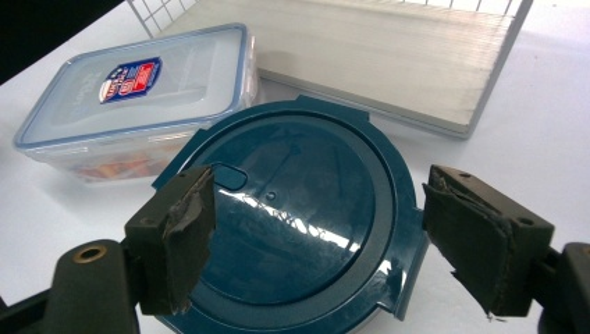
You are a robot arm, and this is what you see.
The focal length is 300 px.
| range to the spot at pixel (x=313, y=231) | 5.9 in |
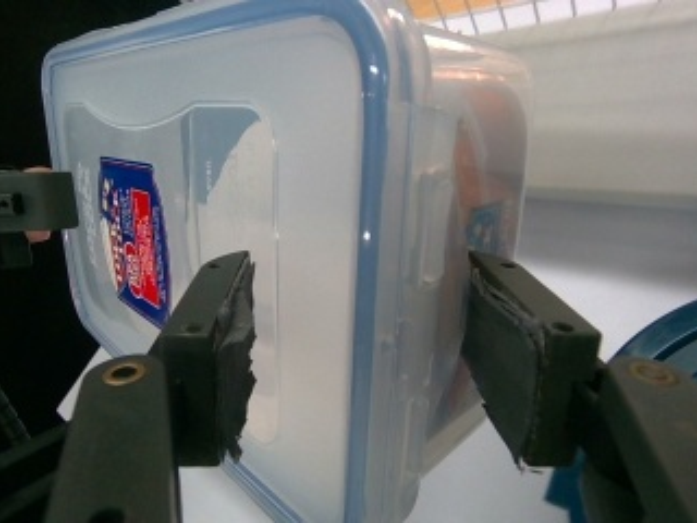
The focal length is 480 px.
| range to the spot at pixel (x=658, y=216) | 10.4 in |
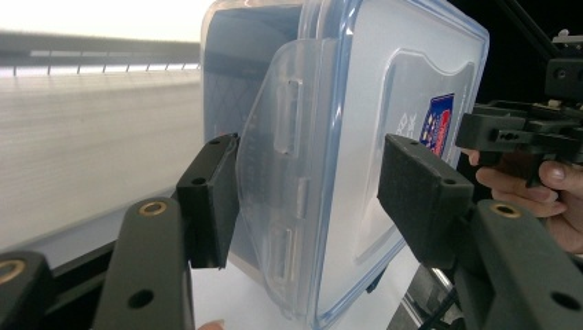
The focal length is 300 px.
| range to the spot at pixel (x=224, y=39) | 5.0 in |
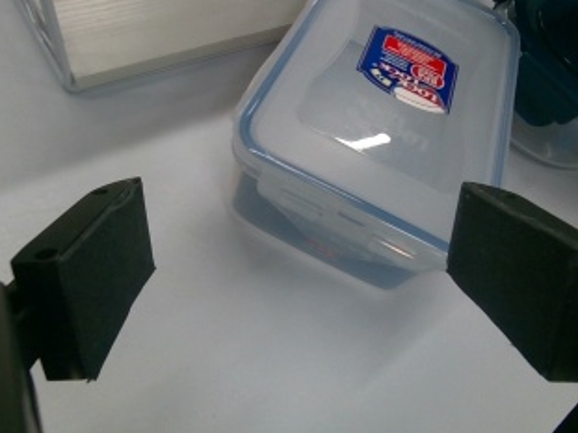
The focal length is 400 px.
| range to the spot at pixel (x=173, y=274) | 7.8 in |
